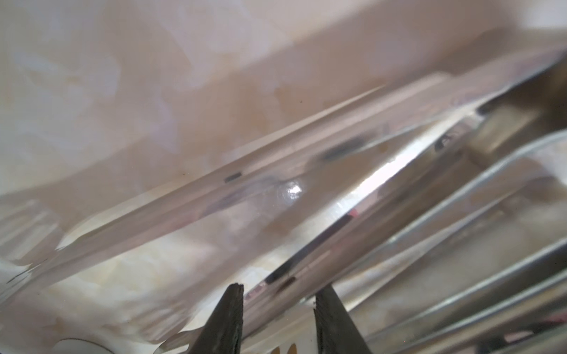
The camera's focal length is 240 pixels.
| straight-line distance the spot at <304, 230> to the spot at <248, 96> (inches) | 2.2 |
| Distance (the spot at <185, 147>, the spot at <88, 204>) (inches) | 2.1 |
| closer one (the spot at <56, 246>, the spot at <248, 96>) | spot at <248, 96> |
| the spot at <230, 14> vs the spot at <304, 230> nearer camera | spot at <230, 14> |
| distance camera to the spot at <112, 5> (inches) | 2.3 |
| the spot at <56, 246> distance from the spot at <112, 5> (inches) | 4.4 |
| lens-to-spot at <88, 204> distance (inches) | 3.8 |
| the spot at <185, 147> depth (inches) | 3.1 |
